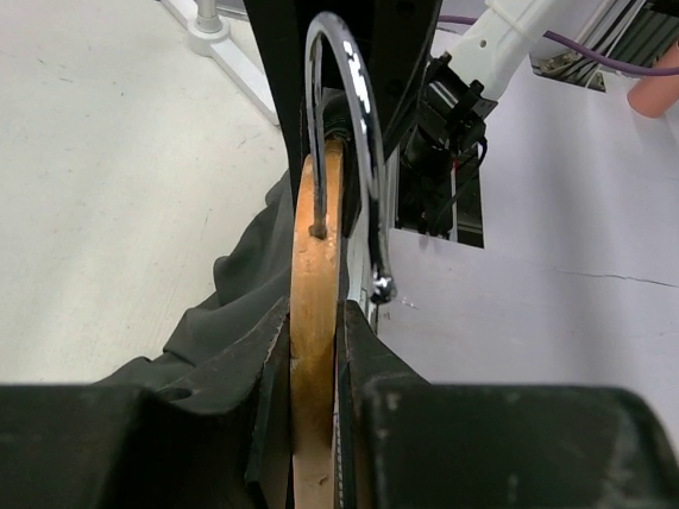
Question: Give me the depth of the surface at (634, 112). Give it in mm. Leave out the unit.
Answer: 761

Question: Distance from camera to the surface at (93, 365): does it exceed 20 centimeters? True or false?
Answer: True

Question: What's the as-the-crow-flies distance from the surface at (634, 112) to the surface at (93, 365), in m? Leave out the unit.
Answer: 0.853

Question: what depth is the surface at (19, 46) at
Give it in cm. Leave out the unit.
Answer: 57.9

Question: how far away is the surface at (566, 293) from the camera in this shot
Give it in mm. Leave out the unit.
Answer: 564

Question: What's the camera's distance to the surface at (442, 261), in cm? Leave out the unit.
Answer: 54.9

